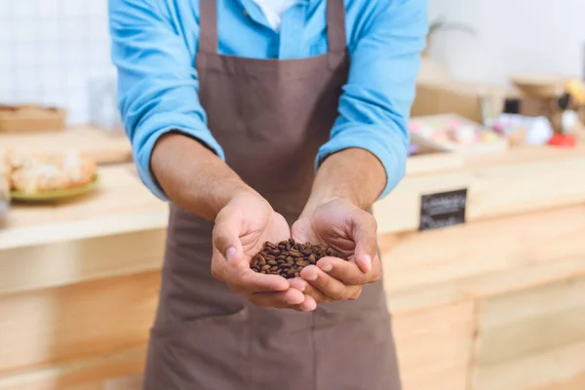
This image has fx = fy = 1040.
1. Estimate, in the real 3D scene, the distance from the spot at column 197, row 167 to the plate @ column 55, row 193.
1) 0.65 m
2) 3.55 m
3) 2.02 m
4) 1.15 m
1
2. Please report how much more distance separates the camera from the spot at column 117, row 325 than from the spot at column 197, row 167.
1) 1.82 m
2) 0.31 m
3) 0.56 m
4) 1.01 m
3
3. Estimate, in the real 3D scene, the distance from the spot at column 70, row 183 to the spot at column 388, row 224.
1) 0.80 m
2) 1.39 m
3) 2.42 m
1
